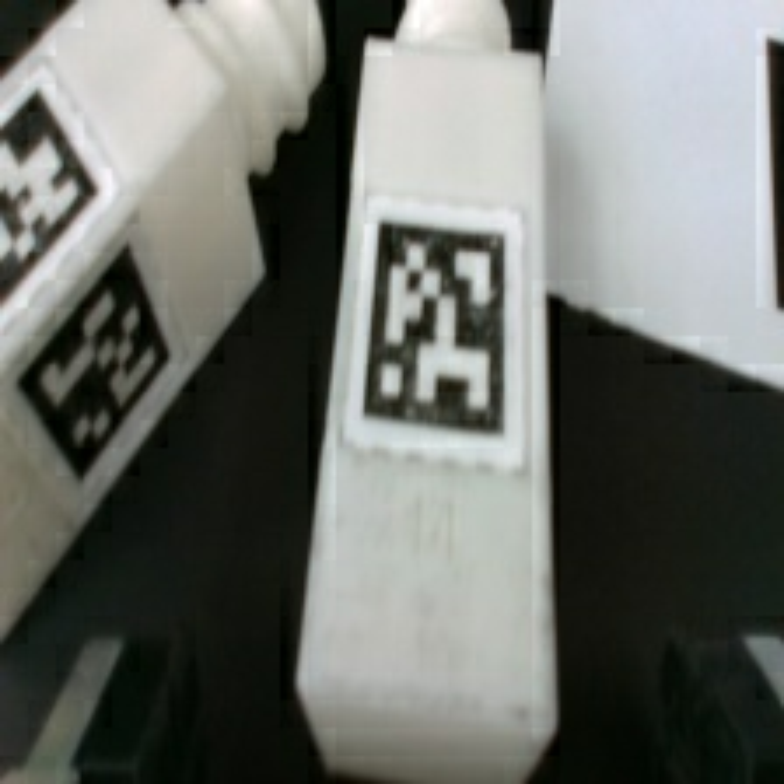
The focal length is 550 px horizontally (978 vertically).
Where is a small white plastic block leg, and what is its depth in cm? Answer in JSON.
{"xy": [428, 652], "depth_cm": 6.5}
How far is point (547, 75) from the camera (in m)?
0.137
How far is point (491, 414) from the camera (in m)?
0.075
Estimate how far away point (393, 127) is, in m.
0.092
